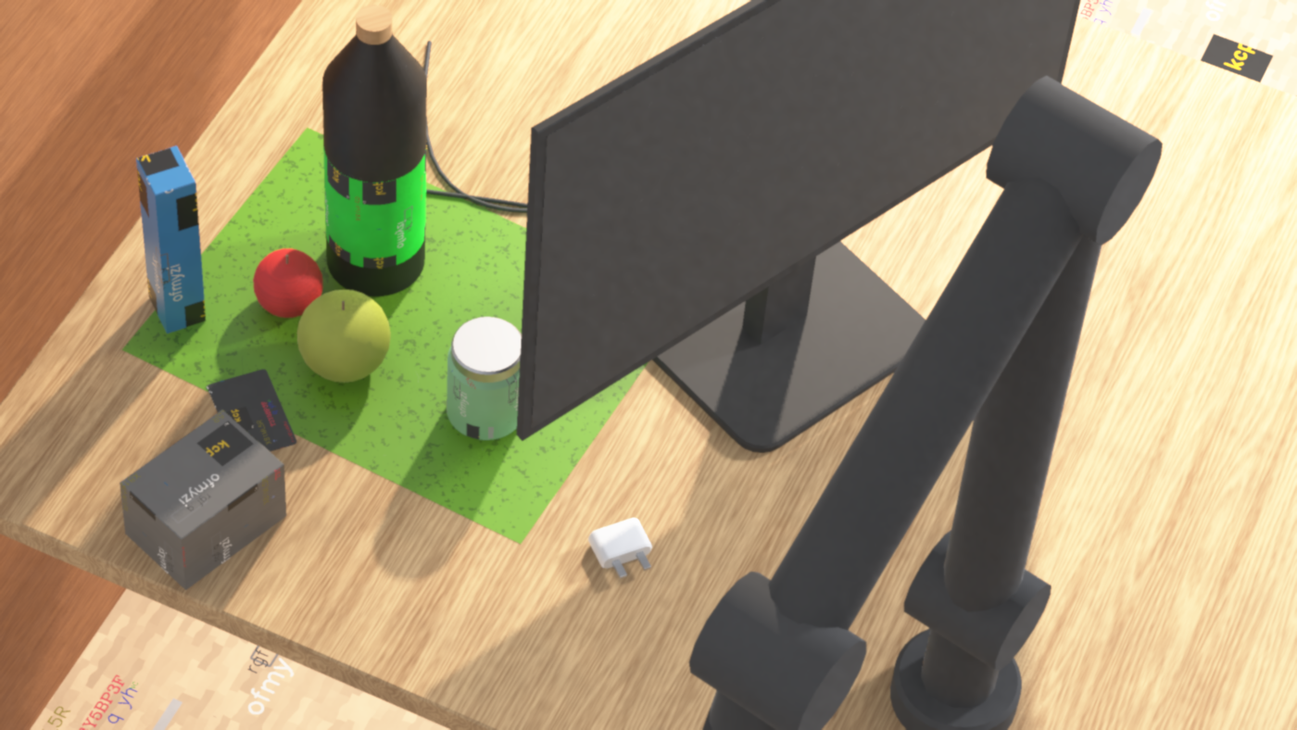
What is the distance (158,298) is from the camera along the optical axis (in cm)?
294.2

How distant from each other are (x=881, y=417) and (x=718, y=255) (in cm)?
61.2

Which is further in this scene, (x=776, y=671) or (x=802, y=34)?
(x=802, y=34)

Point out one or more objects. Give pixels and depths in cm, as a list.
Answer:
- monitor [759,201]: 277.7 cm
- box [204,499]: 276.4 cm

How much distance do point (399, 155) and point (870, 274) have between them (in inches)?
17.94

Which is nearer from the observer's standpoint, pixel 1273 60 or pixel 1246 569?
pixel 1246 569

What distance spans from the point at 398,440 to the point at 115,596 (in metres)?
1.055

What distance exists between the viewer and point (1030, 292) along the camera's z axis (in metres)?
2.198

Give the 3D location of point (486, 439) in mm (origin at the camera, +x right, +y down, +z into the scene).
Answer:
(-139, 64, 2902)

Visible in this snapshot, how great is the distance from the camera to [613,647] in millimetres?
2789

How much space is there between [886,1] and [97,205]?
101.8cm

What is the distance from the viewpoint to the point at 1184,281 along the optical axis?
3.066 m

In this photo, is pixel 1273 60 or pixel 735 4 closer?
pixel 735 4

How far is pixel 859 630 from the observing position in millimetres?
2814

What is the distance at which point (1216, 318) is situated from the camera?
3.042 meters

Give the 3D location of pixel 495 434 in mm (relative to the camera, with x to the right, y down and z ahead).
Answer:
(-131, 59, 2898)

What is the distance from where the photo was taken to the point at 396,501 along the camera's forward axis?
2.866m

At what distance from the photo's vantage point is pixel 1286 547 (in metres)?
2.891
